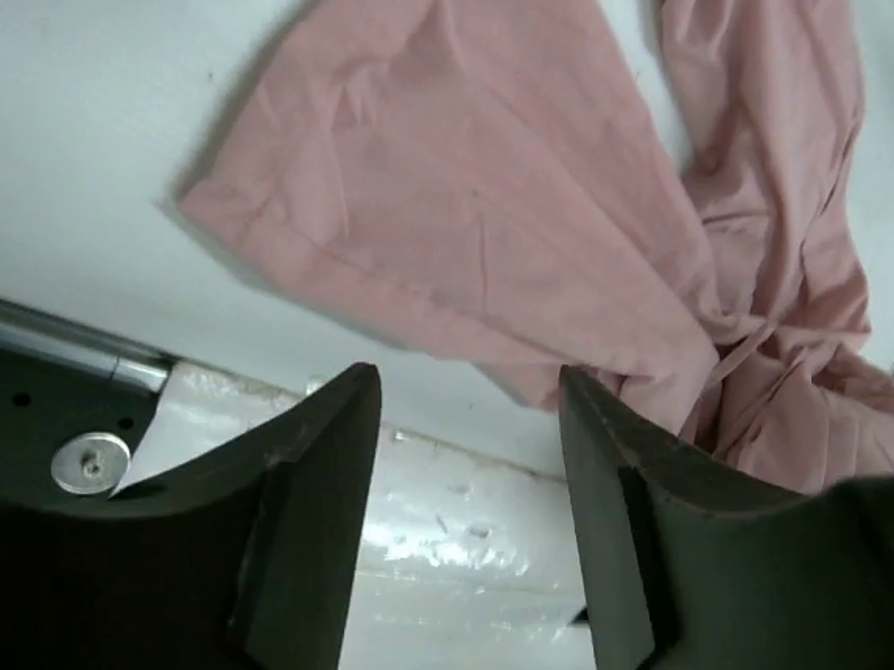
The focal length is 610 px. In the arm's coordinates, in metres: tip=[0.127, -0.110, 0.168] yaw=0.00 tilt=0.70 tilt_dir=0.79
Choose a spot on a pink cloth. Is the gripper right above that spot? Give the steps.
Pink cloth: at (444, 170)
Going straight down, the gripper lands at: (301, 219)
Offset right in the picture ≈ 0.073 m
Offset up in the picture ≈ 0.013 m
Picture right, in the arm's axes = (cos(yaw), sin(yaw)) = (cos(0.00), sin(0.00)) = (1.000, 0.000)
Picture up, in the arm's axes = (-sin(yaw), cos(yaw)) = (0.000, 1.000)
Move = offset right × picture right + offset up × picture up = 0.073 × (1.000, 0.000) + 0.013 × (0.000, 1.000) = (0.073, 0.013) m
Goal = tip + move = (0.127, -0.110) + (0.073, 0.013) = (0.200, -0.097) m
Distance to move = √(0.073² + 0.013²) = 0.074 m
Lined up (within 0.02 m)? 0.074 ≥ 0.02, so no
